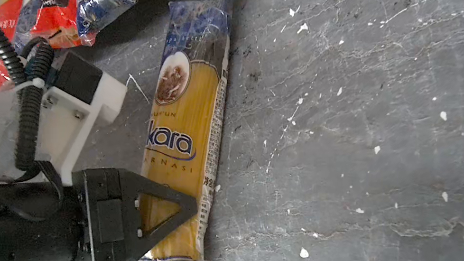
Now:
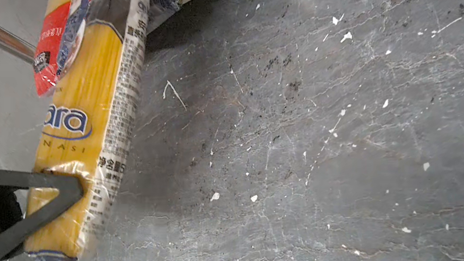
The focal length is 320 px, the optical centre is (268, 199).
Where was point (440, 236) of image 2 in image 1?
[390, 214]
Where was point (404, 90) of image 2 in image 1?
[356, 78]
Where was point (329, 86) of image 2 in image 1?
[287, 76]
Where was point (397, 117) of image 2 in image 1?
[350, 104]
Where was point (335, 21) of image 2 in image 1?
[292, 12]
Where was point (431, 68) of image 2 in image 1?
[381, 57]
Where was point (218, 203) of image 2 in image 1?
hidden
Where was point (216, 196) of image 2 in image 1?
hidden
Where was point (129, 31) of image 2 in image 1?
moved
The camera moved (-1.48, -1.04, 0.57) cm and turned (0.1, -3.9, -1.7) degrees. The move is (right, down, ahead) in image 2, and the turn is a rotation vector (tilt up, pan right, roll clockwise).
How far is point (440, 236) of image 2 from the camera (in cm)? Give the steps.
Same point in image 1: (390, 214)
Lens distortion: small
With the camera's turn undone = (390, 214) rotated by (-0.1, 3.9, 1.7) degrees = (415, 219)
Parallax in x = 415 - 440 = -25 px
Pixels from centre = 415 - 268 = 147 px
Depth = (focal length * move right - pixels from centre * move ahead) / parallax = (320 * (-1.48) - 147 * 0.57) / (-25) = (-473.6 - 83.79) / (-25) = -557.39 / (-25) = 22.3 cm
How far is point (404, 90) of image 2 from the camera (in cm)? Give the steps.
Same point in image 1: (356, 78)
Lens distortion: small, but non-square pixels can throw off triangulation
Depth by eye ≈ 26.1 cm
